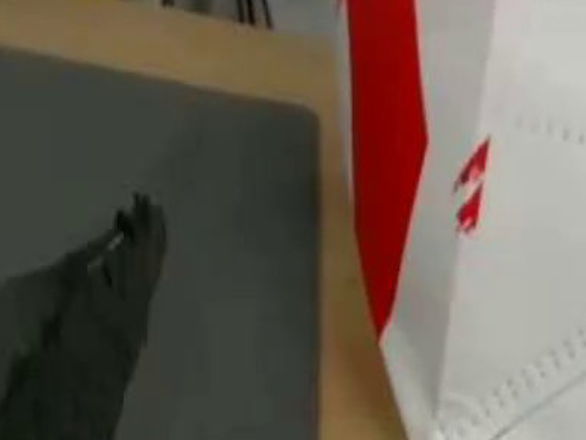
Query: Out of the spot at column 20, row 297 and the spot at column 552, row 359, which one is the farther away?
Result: The spot at column 552, row 359.
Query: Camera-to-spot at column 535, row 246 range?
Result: 217 millimeters.
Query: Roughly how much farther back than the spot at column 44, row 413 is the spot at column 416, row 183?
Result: 142 millimeters.
